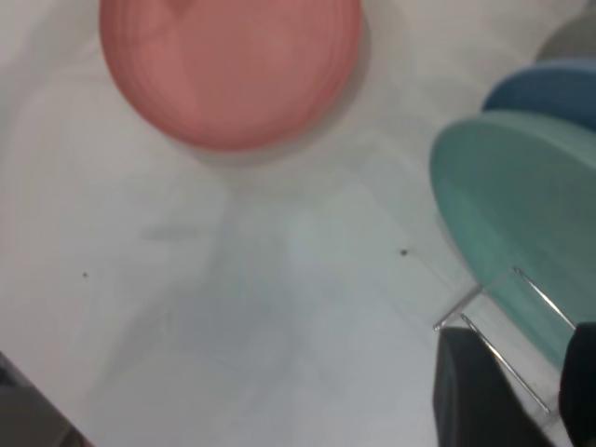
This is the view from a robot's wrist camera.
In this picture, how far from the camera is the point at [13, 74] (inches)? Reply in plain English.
The point at [13, 74] is at a depth of 21.8 in.
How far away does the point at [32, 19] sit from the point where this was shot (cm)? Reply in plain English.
The distance from the camera to the point at [32, 19] is 57.3 cm.
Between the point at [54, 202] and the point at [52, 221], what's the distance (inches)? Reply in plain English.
The point at [52, 221] lies at a distance from the point at [54, 202] of about 0.7 in.
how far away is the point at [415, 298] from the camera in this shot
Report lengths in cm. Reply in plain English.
The distance from the camera to the point at [415, 298] is 39.5 cm.
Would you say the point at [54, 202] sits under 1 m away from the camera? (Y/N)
Y.
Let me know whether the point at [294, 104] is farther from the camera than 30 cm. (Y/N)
Y.
